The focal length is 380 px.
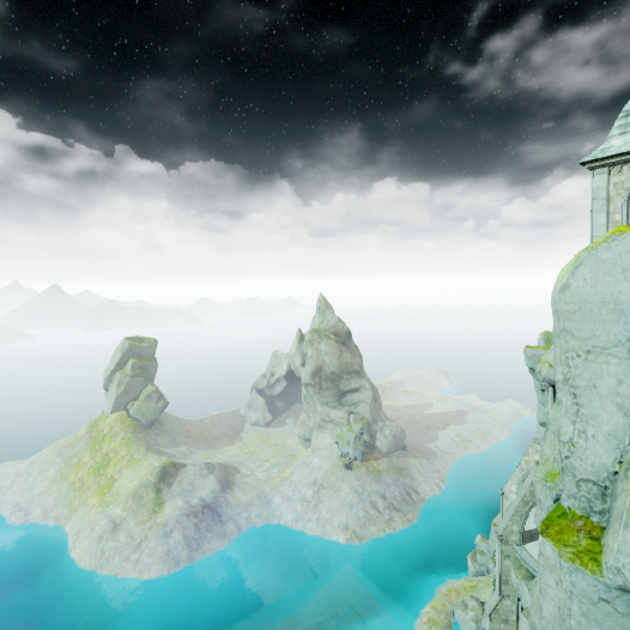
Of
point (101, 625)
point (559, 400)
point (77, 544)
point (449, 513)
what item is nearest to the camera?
point (559, 400)

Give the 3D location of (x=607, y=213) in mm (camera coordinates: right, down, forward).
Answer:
(16069, -5546, 20558)

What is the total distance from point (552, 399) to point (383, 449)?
4283 centimetres

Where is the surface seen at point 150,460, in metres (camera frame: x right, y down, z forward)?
(-26.77, 23.68, 63.67)

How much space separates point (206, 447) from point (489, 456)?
5830cm

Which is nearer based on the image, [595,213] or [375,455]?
[595,213]

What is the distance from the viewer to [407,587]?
4889 cm

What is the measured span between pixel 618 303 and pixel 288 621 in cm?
5628

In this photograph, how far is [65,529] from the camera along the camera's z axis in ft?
194

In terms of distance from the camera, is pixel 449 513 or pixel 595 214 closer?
pixel 595 214

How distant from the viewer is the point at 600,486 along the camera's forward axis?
5.18 metres

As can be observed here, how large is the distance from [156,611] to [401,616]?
1114 inches

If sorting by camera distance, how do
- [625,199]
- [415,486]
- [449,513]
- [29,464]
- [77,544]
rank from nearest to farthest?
[625,199]
[77,544]
[449,513]
[415,486]
[29,464]

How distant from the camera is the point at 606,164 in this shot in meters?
20.3

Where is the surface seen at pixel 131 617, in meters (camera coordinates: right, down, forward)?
(-21.09, 34.74, 45.48)

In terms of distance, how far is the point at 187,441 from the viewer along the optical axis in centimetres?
7794

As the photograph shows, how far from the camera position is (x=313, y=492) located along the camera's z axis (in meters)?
60.4

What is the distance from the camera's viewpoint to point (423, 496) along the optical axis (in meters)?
64.3

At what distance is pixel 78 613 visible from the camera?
4750 cm

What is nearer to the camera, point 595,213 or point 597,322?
point 597,322

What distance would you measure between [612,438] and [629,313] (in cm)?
166

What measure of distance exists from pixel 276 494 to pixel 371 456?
16977 millimetres

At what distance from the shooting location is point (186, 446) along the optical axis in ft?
251
